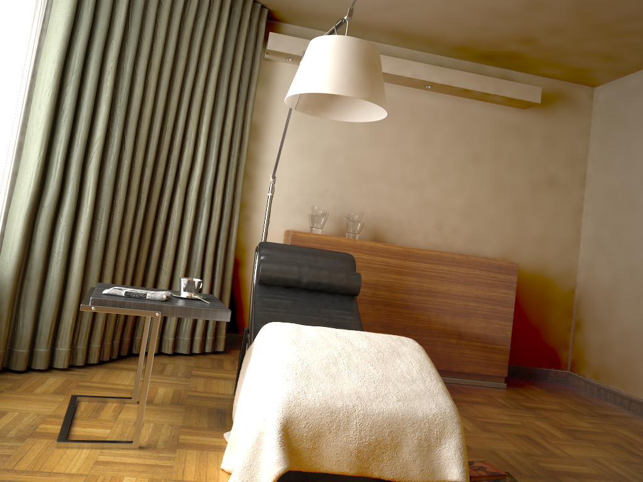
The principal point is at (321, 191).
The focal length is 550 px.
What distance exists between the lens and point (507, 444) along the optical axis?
266cm

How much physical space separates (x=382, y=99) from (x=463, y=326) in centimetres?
222

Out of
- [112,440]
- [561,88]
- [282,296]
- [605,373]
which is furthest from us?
[561,88]

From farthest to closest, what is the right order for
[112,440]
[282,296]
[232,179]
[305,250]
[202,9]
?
[232,179]
[202,9]
[305,250]
[282,296]
[112,440]

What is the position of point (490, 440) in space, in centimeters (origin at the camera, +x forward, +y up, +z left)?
(268, -121, -82)

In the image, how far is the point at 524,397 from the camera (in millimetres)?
3737

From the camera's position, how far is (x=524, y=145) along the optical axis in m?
4.58

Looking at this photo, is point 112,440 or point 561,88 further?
point 561,88

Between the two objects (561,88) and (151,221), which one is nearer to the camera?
(151,221)

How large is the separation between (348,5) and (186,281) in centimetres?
234

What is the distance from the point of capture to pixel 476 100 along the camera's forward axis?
4527mm

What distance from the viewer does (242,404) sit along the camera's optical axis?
6.44 feet

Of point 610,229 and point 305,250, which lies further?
point 610,229

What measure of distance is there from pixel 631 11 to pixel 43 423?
147 inches

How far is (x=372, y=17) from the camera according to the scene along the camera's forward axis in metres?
3.96

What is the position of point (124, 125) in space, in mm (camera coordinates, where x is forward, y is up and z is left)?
(3135, 369, 1116)

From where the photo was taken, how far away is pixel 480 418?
3051 mm

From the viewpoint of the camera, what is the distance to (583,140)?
15.3 ft

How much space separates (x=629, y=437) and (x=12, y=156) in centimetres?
357

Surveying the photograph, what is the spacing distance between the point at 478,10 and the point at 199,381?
284 centimetres

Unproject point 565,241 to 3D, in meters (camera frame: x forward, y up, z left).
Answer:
(4.58, -0.41, -2.01)

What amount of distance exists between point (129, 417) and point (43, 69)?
5.62 ft

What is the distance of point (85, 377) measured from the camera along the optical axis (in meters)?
2.79
